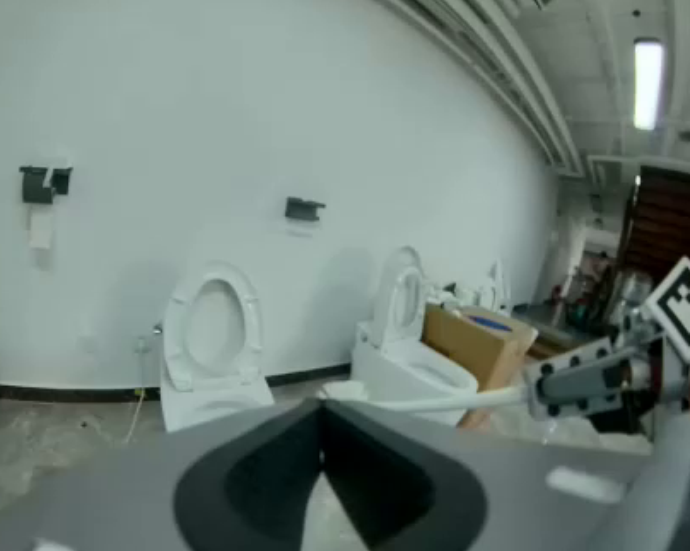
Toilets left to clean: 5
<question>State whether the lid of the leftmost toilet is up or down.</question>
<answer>Up.</answer>
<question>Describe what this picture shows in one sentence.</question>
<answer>A gripper is held out in a room with white toilets along a pale wall, toilet paper holders mounted above, and a cardboard box off to the right.</answer>
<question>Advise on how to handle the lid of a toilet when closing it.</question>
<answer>Hold it by the edge and lower it slowly so it doesn't slam.</answer>
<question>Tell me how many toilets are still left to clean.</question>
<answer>There are 5 toilets left to clean.</answer>
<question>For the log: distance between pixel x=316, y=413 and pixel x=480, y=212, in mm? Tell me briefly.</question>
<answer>Best guess: 2683 millimetres.</answer>
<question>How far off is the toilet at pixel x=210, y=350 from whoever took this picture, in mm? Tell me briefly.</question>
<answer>Close to 847 millimetres.</answer>
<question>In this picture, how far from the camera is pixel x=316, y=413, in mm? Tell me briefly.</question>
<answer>97 millimetres from the camera.</answer>
